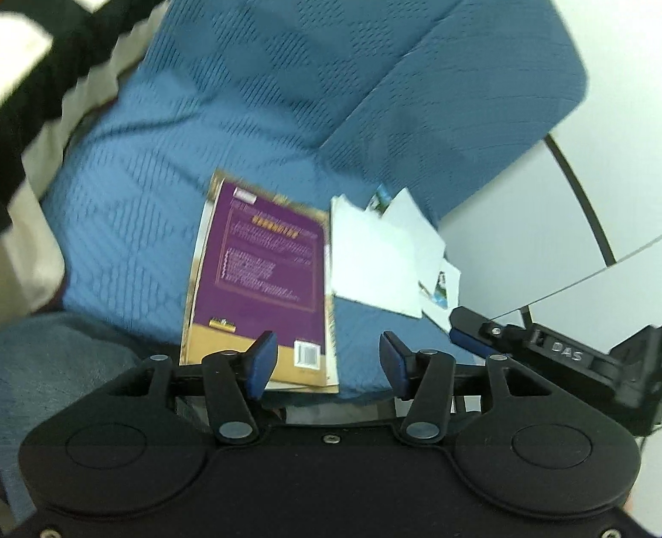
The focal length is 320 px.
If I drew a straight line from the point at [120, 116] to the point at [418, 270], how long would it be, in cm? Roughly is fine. 58
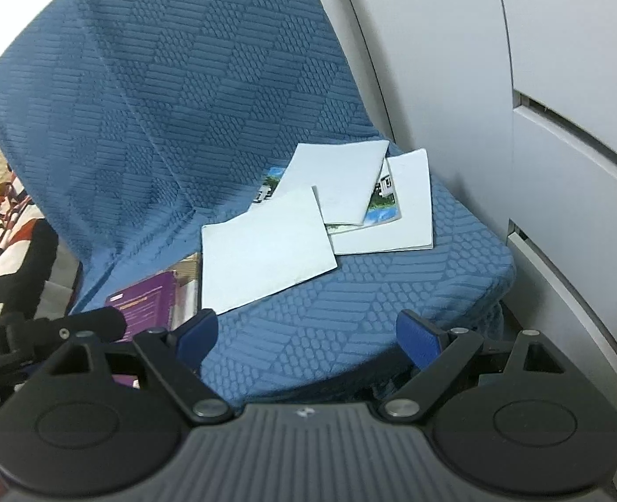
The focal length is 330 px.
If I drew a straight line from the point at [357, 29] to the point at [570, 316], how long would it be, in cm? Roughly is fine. 59
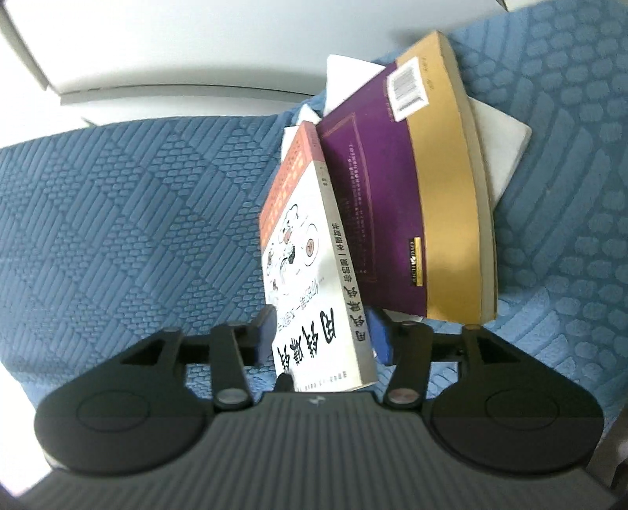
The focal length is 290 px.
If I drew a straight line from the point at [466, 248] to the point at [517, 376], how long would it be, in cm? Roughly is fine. 7
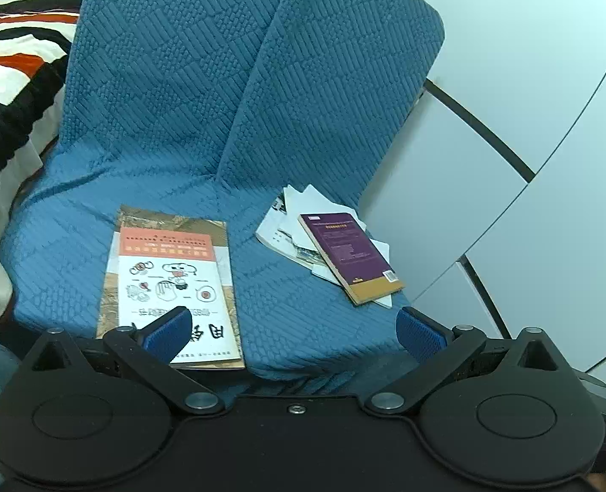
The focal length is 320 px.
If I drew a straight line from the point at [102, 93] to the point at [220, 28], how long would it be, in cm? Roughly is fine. 26
